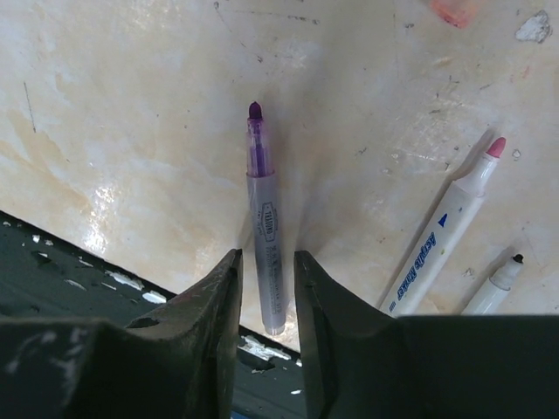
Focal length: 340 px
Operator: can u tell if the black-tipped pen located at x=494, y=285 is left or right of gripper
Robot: The answer is right.
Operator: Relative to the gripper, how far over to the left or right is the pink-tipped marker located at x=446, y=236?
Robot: It comes to 6.6 cm to the right.
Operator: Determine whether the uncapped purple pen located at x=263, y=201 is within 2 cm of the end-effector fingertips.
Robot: No
